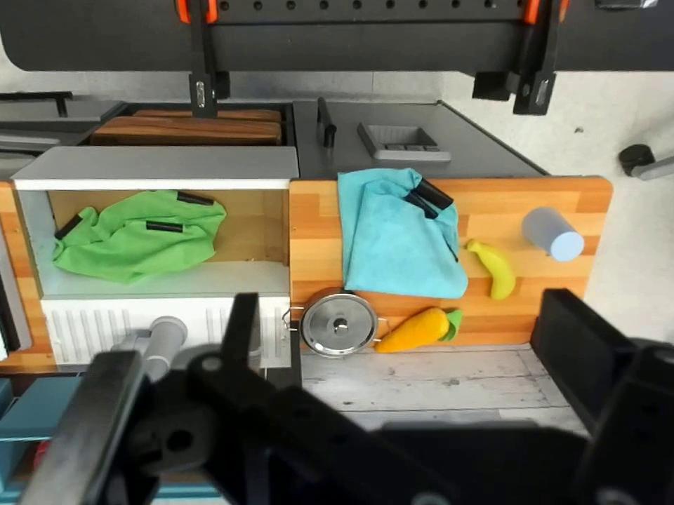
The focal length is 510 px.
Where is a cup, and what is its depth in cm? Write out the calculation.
Position in the image: (553, 233)
Endpoints: (539, 248), (566, 221)
Span in pixels = √((566 - 539)² + (248 - 221)²) = 38 px
Physical span ≈ 4.1 cm
Distance = focal length · physical span / span in pixels = 510 · 4.1 / 38 = 55.0 cm
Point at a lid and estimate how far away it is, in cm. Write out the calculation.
Position in the image: (349, 335)
Endpoints: (302, 337), (375, 312)
Span in pixels = √((375 - 302)² + (337 - 312)²) = 77 px
Physical span ≈ 10.4 cm
Distance = focal length · physical span / span in pixels = 510 · 10.4 / 77 = 68.9 cm
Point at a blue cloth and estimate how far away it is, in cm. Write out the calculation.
Position in the image: (403, 245)
Endpoints: (341, 237), (458, 231)
Span in pixels = √((458 - 341)² + (237 - 231)²) = 117 px
Physical span ≈ 14.0 cm
Distance = focal length · physical span / span in pixels = 510 · 14.0 / 117 = 61.0 cm
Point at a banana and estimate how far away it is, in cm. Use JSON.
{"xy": [494, 269], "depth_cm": 62.8}
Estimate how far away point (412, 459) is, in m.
0.084
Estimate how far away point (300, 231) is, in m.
0.640
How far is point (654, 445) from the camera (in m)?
0.089
